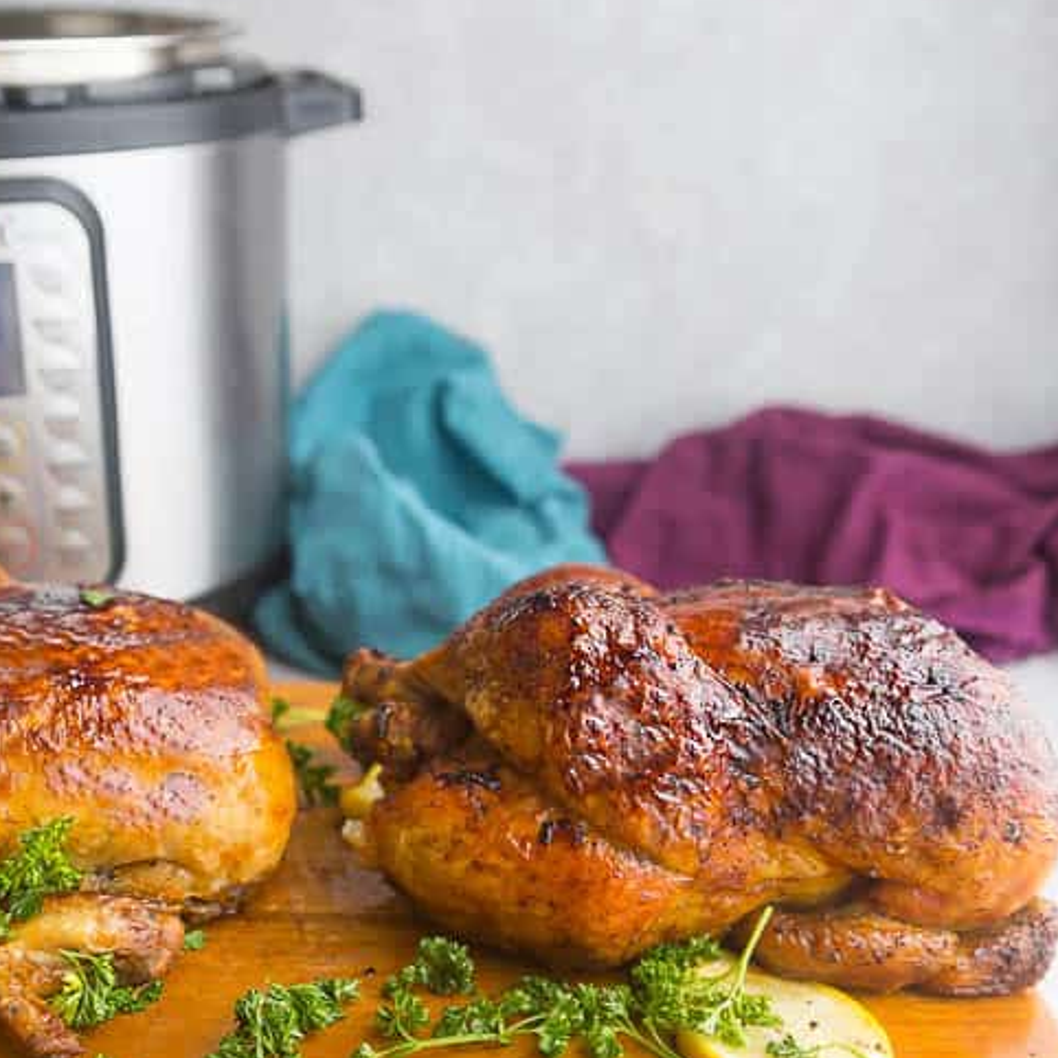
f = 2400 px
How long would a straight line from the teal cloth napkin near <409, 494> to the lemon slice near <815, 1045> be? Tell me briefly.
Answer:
Roughly 11.5 inches.
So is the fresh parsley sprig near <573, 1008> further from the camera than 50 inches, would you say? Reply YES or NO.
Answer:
NO
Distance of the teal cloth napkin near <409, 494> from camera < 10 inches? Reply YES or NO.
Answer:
NO
